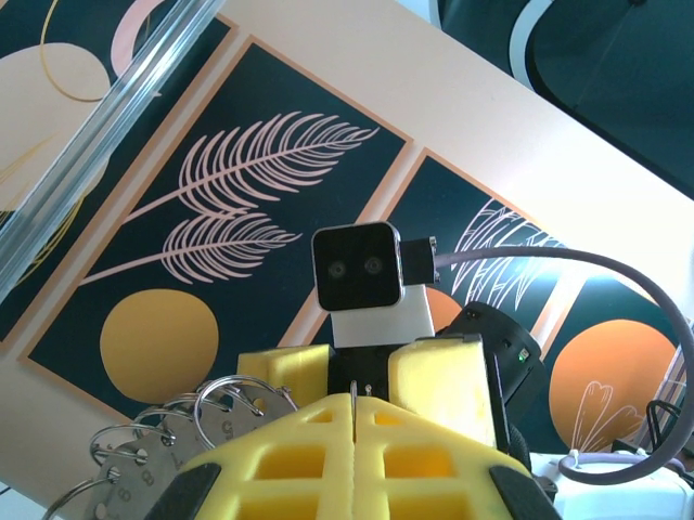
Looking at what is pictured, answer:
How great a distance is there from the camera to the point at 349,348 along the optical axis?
7.93 inches

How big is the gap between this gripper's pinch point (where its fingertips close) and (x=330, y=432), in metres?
0.021

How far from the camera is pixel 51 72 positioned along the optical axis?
0.535m

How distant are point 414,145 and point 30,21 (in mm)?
538

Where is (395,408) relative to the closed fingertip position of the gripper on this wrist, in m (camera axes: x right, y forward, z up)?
(0.008, -0.010, 0.006)

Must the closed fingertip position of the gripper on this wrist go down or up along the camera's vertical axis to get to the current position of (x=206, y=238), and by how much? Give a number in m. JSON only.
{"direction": "up", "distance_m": 0.072}

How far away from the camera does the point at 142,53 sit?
0.662m

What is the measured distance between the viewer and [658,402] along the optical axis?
0.650 metres

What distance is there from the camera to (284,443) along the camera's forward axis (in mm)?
72

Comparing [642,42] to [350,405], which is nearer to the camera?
[350,405]

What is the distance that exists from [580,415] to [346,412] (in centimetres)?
79.2

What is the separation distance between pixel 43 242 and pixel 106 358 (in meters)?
0.202

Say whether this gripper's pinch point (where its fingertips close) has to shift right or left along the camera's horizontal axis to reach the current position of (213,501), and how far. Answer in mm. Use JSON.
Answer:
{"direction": "left", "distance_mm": 19}

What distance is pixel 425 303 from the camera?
216mm

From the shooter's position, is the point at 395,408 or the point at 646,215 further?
the point at 646,215

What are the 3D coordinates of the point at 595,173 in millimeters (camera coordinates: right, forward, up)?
(448, 760, 158)

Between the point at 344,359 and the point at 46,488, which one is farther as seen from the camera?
the point at 46,488

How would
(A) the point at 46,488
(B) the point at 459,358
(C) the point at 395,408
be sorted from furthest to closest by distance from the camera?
(A) the point at 46,488
(B) the point at 459,358
(C) the point at 395,408

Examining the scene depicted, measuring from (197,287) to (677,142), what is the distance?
2.494 metres

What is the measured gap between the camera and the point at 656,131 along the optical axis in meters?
2.151

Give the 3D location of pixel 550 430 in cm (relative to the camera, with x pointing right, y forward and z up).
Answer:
(34.6, 71.6, -28.3)

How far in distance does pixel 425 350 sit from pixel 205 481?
3.08 inches

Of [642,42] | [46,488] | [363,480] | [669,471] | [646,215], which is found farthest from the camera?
[642,42]

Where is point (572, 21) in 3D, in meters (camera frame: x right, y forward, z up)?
(1.119, 2.092, 1.190)

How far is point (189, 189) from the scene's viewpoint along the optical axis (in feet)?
2.249

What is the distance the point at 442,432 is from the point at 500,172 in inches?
29.04

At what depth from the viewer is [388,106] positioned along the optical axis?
2.396 feet
